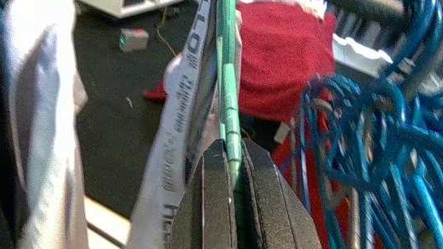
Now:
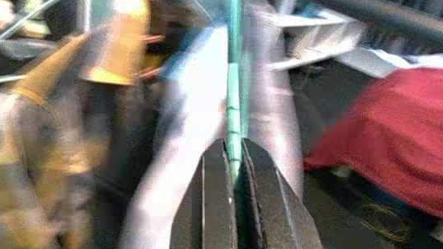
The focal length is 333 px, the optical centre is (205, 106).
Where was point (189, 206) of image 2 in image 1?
on the gripper
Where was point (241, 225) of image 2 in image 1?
on the gripper
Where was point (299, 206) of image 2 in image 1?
on the gripper
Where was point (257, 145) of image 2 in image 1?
on the gripper
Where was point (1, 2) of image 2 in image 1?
out of view
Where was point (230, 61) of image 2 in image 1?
moved
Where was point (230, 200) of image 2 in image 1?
on the gripper
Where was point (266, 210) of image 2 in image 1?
on the gripper
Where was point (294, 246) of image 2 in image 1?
on the gripper
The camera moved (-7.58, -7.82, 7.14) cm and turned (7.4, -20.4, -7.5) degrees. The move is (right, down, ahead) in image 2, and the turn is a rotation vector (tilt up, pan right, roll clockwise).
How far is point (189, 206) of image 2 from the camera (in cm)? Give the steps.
In image 1: it moves with the camera, so can't triangulate
Estimated depth ≈ 7.7 cm
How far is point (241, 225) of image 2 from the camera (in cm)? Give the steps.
In image 1: it moves with the camera, so can't triangulate
Estimated depth ≈ 8.0 cm
